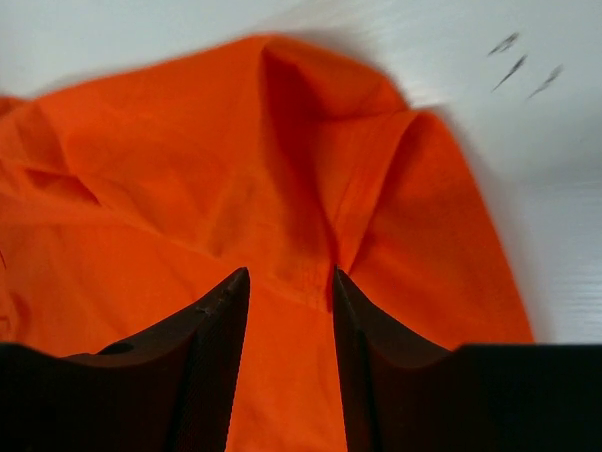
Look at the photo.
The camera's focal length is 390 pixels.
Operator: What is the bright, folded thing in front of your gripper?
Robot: A piece of orange cloth
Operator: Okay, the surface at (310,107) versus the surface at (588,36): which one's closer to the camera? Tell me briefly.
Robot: It's the surface at (588,36).
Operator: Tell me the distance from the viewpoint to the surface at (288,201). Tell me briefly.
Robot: About 19.9 centimeters from the camera.
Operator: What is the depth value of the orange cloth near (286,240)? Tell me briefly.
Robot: It's about 20.2 centimeters away.
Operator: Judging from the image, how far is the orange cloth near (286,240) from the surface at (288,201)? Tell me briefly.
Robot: Roughly 2.0 centimeters.
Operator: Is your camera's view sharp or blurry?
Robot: The view is somewhat blurry, with soft detail across most of the image.
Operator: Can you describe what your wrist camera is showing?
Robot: My two dark gripper fingers are over a crumpled orange cloth lying on a pale surface that has a few small dark marks at the upper right.
